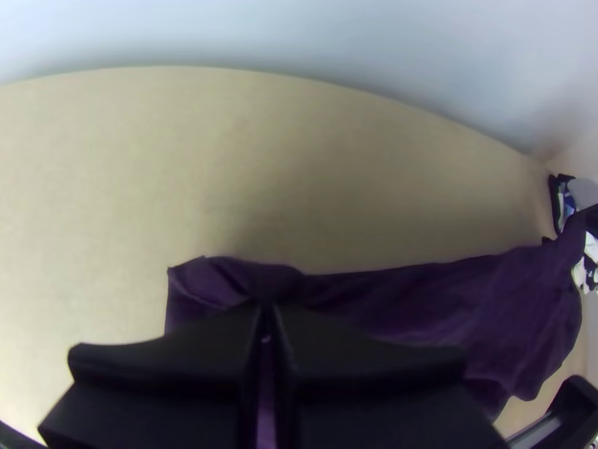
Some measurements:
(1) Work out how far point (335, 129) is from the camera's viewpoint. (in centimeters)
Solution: 24.4 cm
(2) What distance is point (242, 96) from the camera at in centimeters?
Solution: 21.9 cm
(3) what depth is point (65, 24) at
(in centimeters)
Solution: 18.9 cm
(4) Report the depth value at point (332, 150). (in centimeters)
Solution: 23.3 cm
